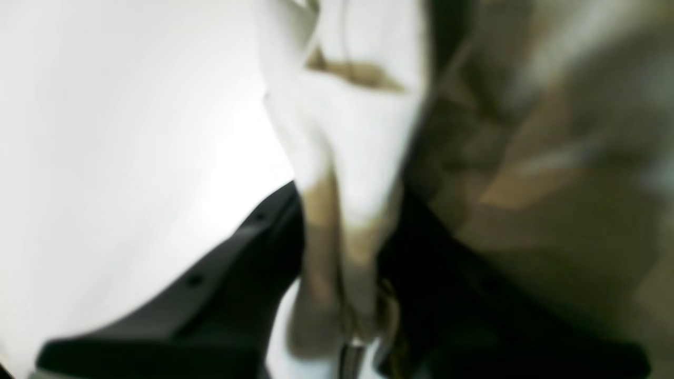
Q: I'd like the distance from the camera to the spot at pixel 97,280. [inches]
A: 8 in.
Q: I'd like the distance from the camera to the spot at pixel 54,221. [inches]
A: 7 in.
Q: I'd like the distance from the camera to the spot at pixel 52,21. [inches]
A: 5 in.
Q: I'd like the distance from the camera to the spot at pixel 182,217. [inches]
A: 6 in.
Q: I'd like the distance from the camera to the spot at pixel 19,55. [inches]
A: 6 in.
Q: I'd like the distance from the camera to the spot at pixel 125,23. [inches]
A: 5 in.
